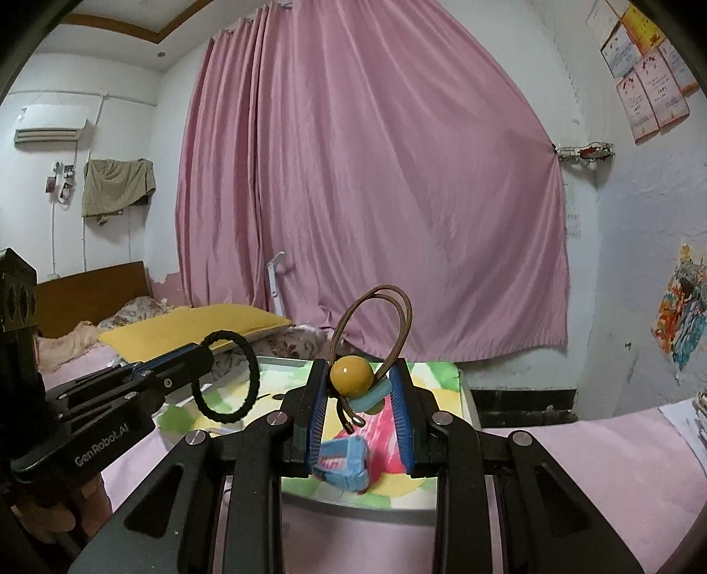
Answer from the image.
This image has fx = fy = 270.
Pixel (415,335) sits 1336 millimeters from the camera.
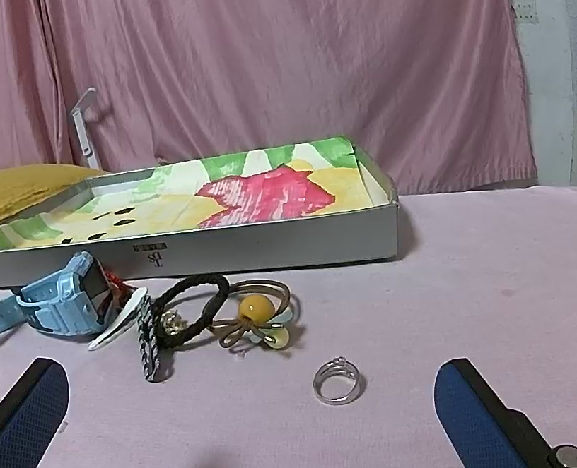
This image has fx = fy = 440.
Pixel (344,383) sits 181 millimeters from the camera.
